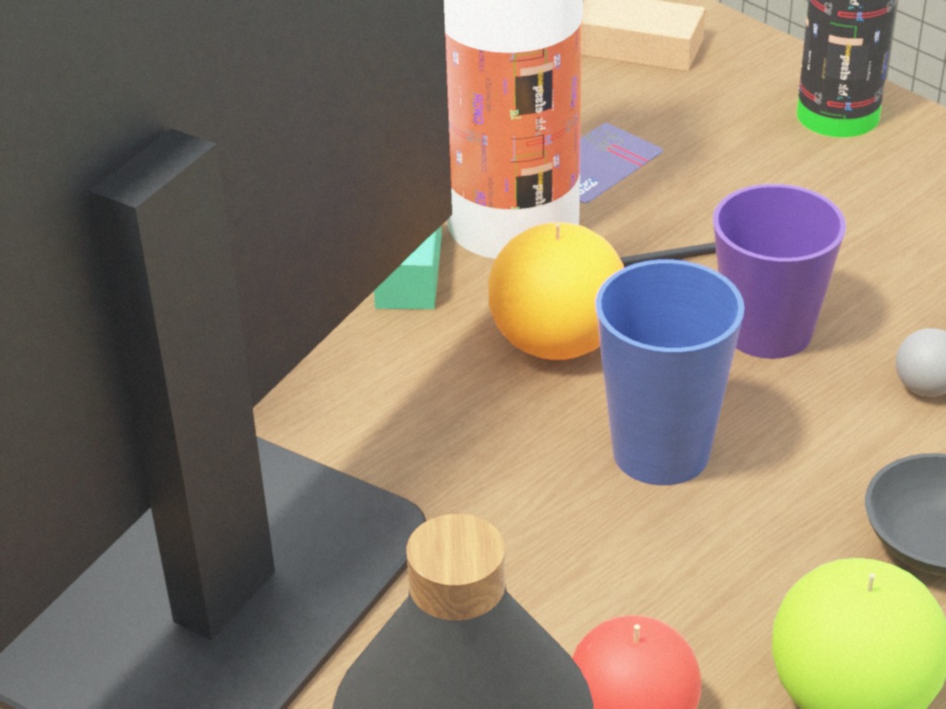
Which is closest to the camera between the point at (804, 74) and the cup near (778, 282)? The cup near (778, 282)
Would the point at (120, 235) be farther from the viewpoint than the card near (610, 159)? No
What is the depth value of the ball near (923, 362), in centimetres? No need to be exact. 105 centimetres
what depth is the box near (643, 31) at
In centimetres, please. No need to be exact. 135 centimetres
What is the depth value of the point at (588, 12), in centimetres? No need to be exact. 137 centimetres
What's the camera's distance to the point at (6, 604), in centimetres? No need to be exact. 81 centimetres
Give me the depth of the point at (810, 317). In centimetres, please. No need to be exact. 108 centimetres
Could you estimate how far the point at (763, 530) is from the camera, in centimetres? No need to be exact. 99 centimetres
